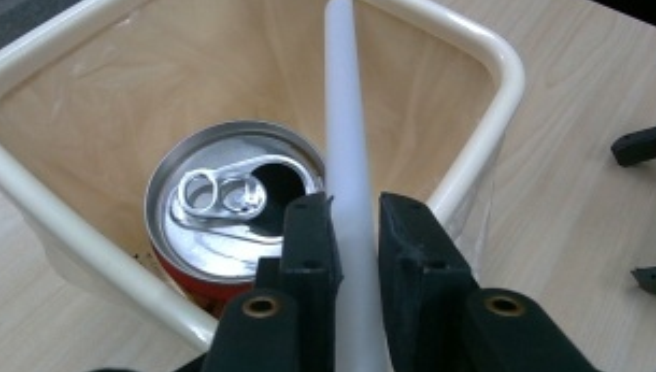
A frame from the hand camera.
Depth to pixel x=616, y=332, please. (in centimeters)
approximately 27.5 centimeters
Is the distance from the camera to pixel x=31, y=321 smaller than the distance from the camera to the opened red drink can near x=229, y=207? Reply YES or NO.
NO
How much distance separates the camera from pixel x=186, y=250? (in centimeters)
approximately 12.5 centimeters
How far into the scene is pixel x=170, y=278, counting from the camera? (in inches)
approximately 5.0 inches
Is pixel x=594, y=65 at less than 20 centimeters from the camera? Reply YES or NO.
NO
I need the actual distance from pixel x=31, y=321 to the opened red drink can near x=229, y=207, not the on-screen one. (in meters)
approximately 0.204 meters
